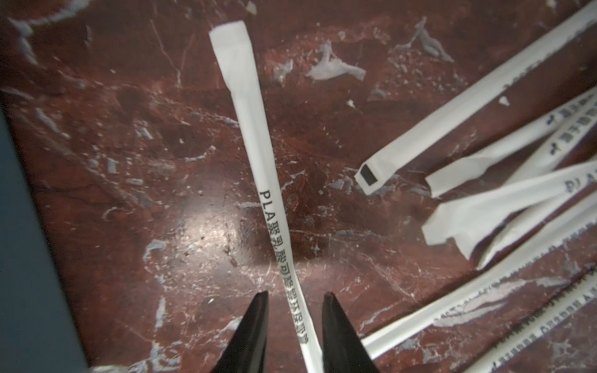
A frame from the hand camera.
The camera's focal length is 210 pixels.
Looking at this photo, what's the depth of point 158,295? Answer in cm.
11.9 centimetres
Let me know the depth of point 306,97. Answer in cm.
9.8 centimetres
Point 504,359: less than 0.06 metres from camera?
no
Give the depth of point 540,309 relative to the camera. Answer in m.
0.133 metres
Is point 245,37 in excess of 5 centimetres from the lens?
yes
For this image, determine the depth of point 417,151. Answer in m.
0.103 metres
